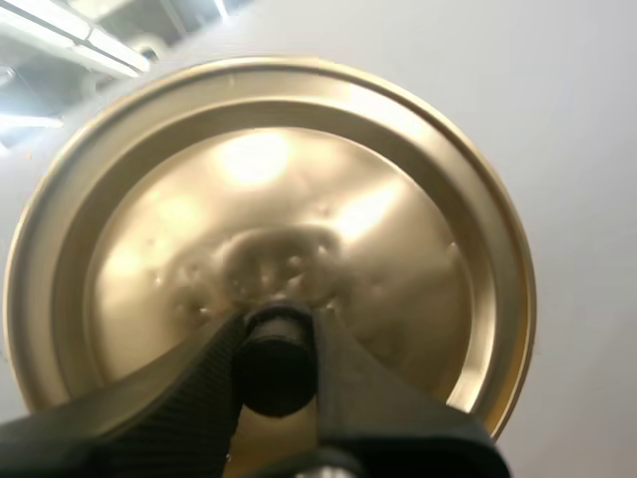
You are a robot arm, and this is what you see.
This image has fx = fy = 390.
Tell me if point (583,157) is nearer to the camera than 30cm. Reply YES or NO.
Answer: NO
From the camera, how far is point (574,118) in centimetres?
Answer: 37.2
Between point (15,184) and point (602,274), what's the distance in centimetres?
Answer: 58.8
How far into the scene is point (602,274), counting from the camera in centimetres?
Answer: 42.3
Give me the depth of point (555,459). In centimetres, please.
Answer: 49.4
Does the camera see point (544,221) from a shorter distance than point (15,184)? Reply YES or NO.
Answer: NO
